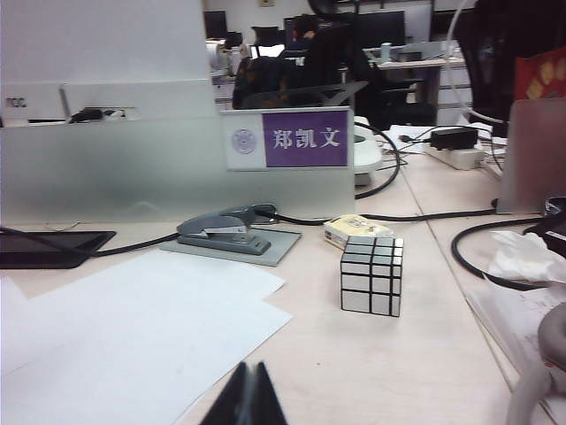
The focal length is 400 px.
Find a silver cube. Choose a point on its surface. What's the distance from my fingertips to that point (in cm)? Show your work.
Where the fingertips would meet: at (250, 368), depth ≈ 9.6 cm
Silver cube: at (371, 275), depth ≈ 38.4 cm
Forward = object depth - fingertip depth = 38.4 - 9.6 = 28.8 cm
Right of the fingertips ≈ 8.9 cm
Down from the fingertips ≈ 2.4 cm
Distance = √(forward² + right² + down²) = √(28.8² + 8.9² + 2.4²) = 30.2 cm
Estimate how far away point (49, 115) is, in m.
0.822
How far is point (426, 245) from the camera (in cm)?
52.0
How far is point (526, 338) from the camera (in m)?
0.339
